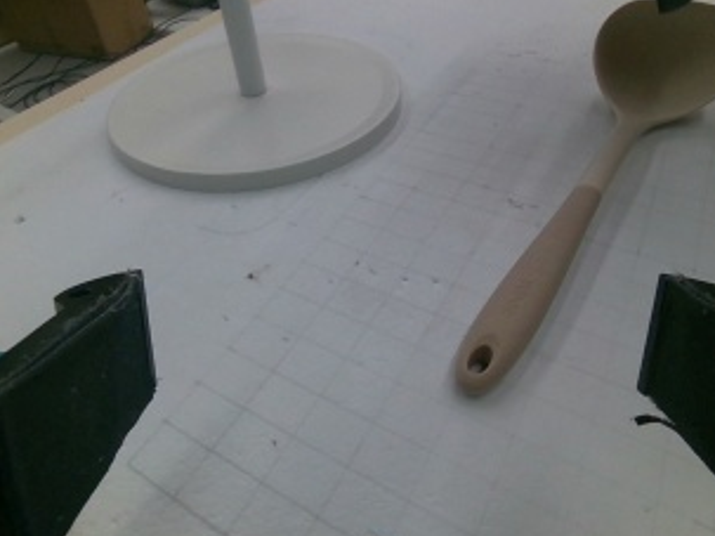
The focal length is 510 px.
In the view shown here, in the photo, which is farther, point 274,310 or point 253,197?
point 253,197

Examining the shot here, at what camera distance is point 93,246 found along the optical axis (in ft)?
0.90

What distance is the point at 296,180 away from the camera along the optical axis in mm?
307

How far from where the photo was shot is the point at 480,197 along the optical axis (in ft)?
0.96

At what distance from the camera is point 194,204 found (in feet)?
0.97

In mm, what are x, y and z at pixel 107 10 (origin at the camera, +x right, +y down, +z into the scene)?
(-895, -920, 1791)

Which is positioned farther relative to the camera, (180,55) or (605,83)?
(180,55)

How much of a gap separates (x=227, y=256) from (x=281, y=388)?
0.286 feet

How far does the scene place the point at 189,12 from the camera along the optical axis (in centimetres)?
206.6

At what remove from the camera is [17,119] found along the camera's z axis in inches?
15.26

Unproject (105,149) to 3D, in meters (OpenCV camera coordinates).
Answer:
(-0.174, -0.081, 0.346)

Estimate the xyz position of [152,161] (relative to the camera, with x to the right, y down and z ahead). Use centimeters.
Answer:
(-12.6, -6.5, 31.1)

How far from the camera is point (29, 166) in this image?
1.099 ft

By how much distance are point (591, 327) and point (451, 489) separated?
0.10 metres

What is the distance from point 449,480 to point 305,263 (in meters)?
0.12

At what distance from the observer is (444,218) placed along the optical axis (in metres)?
0.28

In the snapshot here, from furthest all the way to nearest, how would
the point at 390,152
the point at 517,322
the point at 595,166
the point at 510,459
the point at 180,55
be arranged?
1. the point at 180,55
2. the point at 390,152
3. the point at 595,166
4. the point at 517,322
5. the point at 510,459

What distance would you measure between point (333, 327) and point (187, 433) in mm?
74

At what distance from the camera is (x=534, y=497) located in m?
0.17

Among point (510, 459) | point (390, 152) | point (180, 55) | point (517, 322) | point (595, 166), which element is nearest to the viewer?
point (510, 459)

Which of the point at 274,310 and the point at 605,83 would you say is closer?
the point at 274,310

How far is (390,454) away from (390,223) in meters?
0.13

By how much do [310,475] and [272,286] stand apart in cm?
9.6
